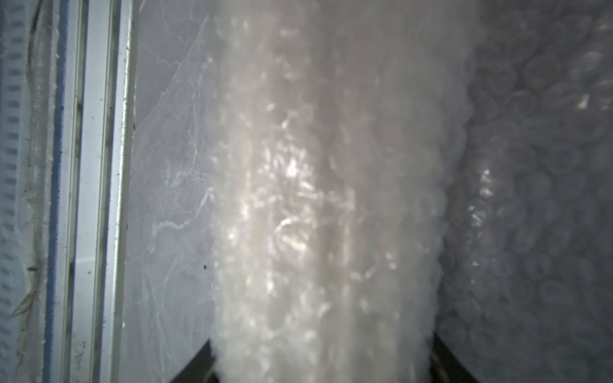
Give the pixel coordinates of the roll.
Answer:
(298, 165)

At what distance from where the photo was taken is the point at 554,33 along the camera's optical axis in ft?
0.24

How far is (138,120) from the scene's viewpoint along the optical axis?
135 millimetres

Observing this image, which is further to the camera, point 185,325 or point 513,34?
point 185,325

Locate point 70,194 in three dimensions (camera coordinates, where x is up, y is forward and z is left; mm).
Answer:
(-5, 153, 175)

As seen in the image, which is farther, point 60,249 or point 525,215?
point 60,249

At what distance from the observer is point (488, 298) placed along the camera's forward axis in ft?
0.27

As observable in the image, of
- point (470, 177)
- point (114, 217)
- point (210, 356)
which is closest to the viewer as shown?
point (210, 356)

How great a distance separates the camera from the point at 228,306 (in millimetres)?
60

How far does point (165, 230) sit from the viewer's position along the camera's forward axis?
130 mm

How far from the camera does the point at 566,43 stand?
74 mm

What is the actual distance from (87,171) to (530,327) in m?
0.25

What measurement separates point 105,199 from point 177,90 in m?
0.09

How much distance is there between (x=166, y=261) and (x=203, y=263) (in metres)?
0.03

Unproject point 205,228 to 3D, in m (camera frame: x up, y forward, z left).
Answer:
(-0.022, 0.120, 0.061)

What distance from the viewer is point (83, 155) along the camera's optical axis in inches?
5.87

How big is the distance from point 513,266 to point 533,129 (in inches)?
1.87

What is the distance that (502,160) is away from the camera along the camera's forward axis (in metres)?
0.08
